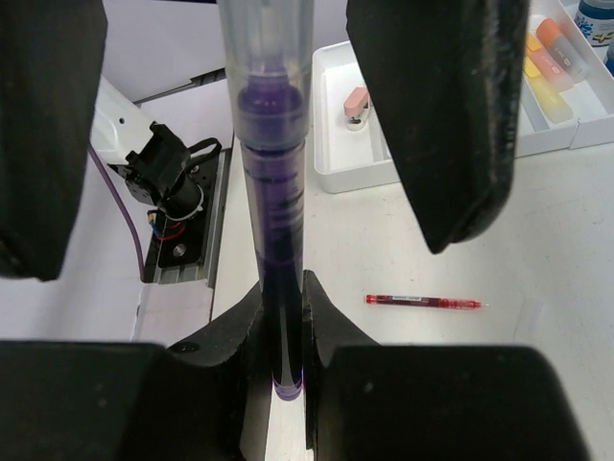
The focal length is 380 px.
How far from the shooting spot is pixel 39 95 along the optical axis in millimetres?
42

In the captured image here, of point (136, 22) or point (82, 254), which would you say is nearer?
point (82, 254)

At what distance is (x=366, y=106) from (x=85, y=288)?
1.633 feet

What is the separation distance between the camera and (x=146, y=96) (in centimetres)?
77.3

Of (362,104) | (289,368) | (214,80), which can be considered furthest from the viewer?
(214,80)

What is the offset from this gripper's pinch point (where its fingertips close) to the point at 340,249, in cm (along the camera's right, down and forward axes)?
(4.6, -0.1, 31.3)

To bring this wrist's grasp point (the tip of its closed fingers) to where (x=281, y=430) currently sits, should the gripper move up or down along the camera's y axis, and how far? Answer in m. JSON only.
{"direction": "down", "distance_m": 0.179}

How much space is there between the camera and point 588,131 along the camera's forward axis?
41.3 centimetres

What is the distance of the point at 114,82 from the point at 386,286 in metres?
0.675

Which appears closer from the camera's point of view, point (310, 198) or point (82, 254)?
point (310, 198)

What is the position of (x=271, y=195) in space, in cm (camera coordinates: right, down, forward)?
(-0.6, -0.7, 6.2)

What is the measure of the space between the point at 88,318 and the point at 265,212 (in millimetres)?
566

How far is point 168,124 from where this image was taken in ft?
2.294

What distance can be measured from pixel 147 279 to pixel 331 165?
0.305 meters

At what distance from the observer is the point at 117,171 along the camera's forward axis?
1.497 feet

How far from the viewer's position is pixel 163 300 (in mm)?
504

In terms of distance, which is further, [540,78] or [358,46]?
[540,78]

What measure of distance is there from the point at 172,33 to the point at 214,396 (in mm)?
758

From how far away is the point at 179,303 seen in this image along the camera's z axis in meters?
0.491

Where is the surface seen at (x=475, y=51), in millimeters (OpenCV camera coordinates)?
(21, -23, 46)

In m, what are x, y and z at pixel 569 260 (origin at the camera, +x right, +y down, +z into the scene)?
(0.266, 0.025, 0.377)

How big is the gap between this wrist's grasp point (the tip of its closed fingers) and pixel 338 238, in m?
0.324

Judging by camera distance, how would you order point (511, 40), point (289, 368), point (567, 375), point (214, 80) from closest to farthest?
point (511, 40) → point (289, 368) → point (567, 375) → point (214, 80)

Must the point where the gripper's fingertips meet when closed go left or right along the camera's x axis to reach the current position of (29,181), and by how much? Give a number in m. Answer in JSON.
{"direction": "left", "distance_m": 0.024}

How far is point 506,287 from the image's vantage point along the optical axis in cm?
38.3

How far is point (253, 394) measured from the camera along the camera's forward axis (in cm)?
7.8

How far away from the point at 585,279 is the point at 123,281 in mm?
570
